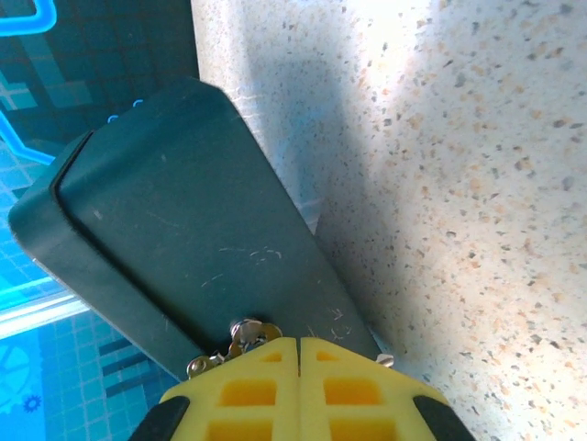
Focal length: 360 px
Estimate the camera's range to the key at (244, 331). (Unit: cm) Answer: About 13.7 cm.
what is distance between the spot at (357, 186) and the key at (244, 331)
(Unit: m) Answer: About 0.093 m.
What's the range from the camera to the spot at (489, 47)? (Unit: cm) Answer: About 9.8 cm.
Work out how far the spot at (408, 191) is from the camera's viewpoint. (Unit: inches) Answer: About 5.8 in.
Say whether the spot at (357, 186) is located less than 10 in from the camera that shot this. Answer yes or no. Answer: Yes.
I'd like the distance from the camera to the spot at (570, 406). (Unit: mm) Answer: About 107 mm.
